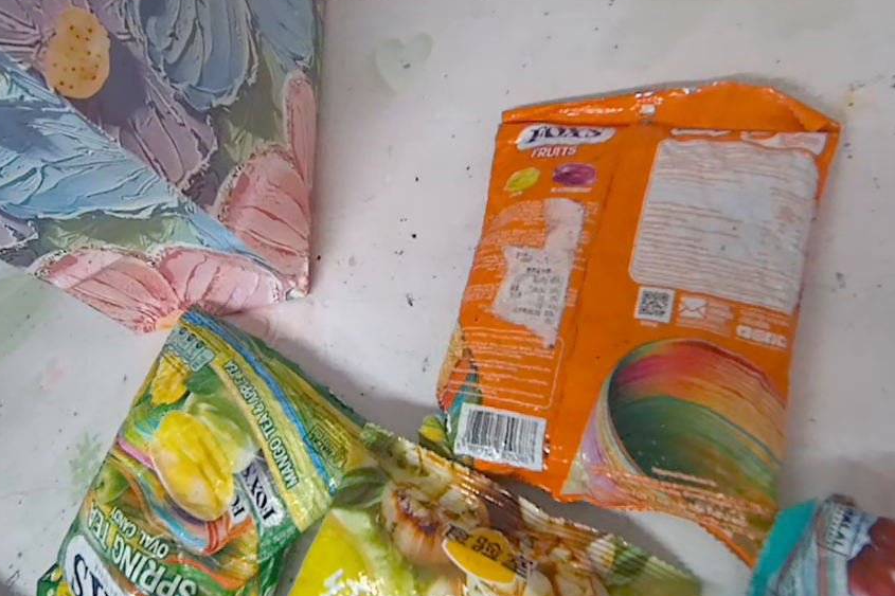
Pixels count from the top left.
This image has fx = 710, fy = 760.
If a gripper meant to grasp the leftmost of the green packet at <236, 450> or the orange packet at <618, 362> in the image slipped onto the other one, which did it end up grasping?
the orange packet

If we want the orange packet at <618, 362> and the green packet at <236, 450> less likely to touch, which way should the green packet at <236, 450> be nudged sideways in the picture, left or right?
left

